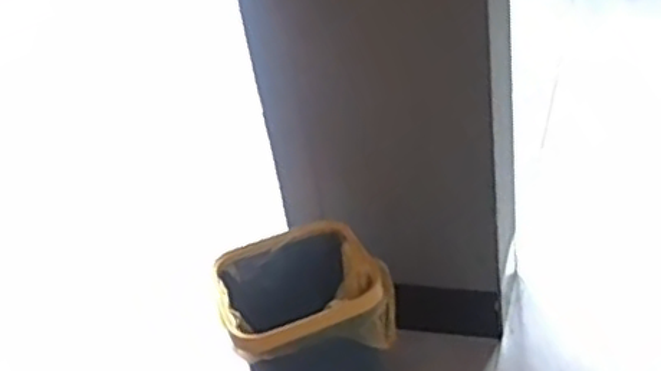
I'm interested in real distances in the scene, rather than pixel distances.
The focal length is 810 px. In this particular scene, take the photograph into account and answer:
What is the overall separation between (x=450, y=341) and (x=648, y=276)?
0.740 meters

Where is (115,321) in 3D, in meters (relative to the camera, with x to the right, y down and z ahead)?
(-0.431, 0.274, 1.662)

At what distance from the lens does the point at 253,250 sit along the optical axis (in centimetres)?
132.8

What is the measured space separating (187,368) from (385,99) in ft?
2.133

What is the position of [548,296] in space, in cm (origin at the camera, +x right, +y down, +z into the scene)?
(59.2, 30.3, 215.1)

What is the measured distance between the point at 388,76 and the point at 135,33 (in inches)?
64.17

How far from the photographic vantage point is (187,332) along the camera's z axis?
1608mm

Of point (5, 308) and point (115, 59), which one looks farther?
point (115, 59)

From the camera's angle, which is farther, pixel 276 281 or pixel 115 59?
pixel 115 59

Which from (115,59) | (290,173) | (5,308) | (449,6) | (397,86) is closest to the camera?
(449,6)

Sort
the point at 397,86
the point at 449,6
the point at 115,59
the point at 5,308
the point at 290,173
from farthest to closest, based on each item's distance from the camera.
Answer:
the point at 115,59 → the point at 5,308 → the point at 290,173 → the point at 397,86 → the point at 449,6

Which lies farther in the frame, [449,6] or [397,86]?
[397,86]

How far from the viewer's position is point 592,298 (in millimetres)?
2002

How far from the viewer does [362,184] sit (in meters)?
1.366

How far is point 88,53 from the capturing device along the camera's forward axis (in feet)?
8.641

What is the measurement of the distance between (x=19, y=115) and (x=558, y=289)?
1606 millimetres

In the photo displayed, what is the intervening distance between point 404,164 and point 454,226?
0.448 ft

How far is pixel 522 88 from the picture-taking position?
8.526 feet

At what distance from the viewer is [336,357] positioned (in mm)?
1184

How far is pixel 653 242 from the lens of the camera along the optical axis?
2.089 metres

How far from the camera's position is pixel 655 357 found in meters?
1.554

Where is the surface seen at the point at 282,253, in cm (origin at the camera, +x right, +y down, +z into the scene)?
(-7.8, 11.3, 134.1)

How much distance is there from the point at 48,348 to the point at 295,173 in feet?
2.108
